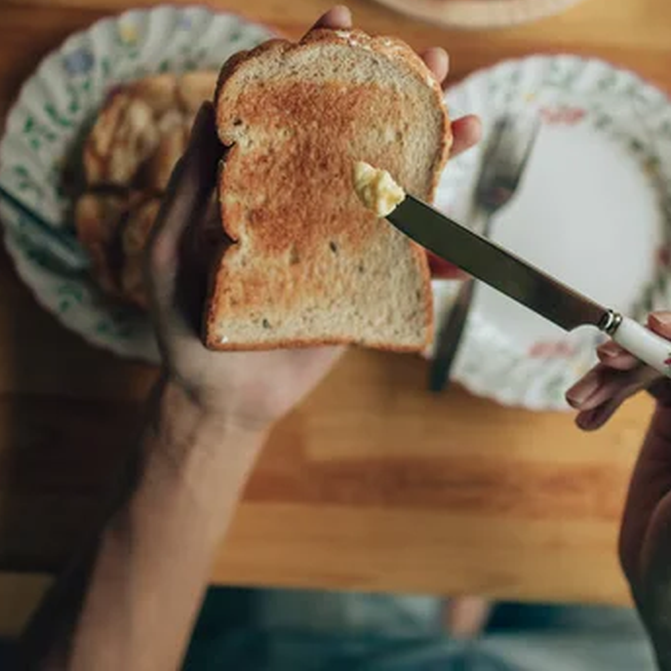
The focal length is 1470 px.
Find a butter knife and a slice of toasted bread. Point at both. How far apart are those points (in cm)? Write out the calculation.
Butter knife: at (578, 309), depth ≈ 61.4 cm
Slice of toasted bread: at (316, 201), depth ≈ 64.6 cm
Difference in the image plane ≈ 12.0 cm
Depth difference = 64.6 - 61.4 = 3.2 cm
Total distance = sqrt(difference in the image plane^2 + depth difference^2) = sqrt(12.0^2 + 3.2^2) = 12.4 cm
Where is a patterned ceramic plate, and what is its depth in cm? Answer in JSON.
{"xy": [63, 139], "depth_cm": 72.0}
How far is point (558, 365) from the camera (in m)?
0.73
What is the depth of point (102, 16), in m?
0.73
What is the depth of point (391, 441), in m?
0.74
